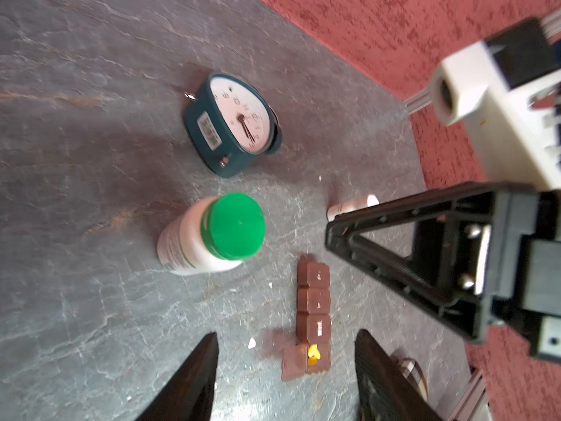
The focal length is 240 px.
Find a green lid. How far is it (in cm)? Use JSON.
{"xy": [232, 222], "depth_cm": 14.5}
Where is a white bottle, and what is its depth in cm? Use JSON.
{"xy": [216, 235], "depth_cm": 13.8}
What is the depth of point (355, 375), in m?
0.332
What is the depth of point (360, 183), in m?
0.457
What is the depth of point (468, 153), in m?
0.656
